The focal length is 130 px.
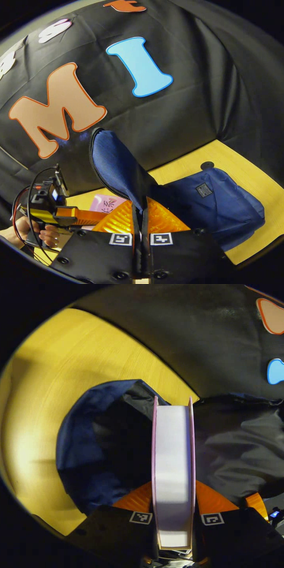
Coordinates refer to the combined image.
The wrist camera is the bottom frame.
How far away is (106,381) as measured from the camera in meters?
0.24

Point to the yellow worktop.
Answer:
(54, 374)

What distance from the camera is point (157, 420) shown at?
11.1 centimetres

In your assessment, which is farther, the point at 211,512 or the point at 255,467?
the point at 255,467

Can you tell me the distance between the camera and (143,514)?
66mm

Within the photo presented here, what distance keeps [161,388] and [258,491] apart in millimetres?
383

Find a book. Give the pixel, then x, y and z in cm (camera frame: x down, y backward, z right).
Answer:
(172, 469), at (4.0, -9.5, 2.4)

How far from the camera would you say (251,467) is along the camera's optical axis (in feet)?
0.42

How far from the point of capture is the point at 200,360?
29.9 cm

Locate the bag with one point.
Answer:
[91, 449]

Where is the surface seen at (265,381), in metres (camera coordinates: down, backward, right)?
(-0.198, -0.264, 0.424)

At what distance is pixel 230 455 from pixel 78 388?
273 mm

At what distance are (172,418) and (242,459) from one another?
0.14 meters

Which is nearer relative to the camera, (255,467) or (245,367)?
(255,467)

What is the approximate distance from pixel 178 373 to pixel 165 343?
16.0 cm

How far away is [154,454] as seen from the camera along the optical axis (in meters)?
0.10

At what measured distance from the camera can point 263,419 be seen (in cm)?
12.8

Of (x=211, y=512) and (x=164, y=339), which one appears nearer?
(x=211, y=512)

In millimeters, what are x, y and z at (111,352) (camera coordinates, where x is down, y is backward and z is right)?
(-183, -233, -82)

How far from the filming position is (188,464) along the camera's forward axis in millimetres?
93
